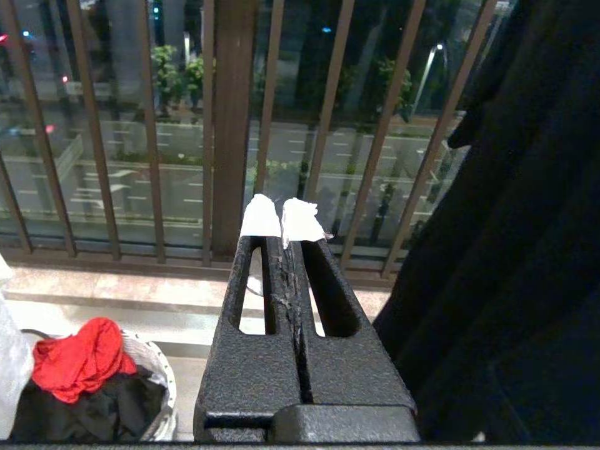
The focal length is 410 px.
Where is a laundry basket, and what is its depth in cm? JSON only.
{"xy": [158, 375], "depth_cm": 84.3}
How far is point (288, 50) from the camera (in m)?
0.771
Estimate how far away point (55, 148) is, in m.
0.961
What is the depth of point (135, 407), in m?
0.761
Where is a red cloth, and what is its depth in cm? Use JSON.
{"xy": [80, 359], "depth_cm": 84.0}
